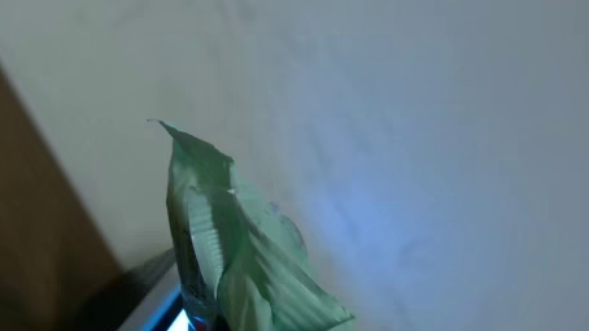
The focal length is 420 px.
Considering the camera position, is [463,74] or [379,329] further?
[379,329]

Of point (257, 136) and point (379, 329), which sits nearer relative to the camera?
point (257, 136)

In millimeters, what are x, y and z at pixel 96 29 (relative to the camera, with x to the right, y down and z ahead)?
(-106, -73, 221)

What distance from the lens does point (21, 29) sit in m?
0.22

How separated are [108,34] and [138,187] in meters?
0.09

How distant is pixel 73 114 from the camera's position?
0.23 metres

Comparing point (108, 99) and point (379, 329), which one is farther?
point (379, 329)

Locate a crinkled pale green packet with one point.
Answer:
(248, 275)

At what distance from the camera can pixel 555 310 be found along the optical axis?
0.24 m

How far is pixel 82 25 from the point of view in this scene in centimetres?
22.1

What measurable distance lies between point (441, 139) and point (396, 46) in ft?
0.18

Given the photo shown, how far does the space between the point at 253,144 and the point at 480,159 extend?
121mm

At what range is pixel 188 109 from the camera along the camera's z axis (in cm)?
22.9

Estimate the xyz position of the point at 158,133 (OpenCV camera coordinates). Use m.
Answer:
(-0.076, -0.018, 0.231)

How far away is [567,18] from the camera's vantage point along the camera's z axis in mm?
214

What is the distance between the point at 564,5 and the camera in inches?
8.39

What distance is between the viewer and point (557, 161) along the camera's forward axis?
22.7cm

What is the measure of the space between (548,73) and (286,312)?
0.20 metres
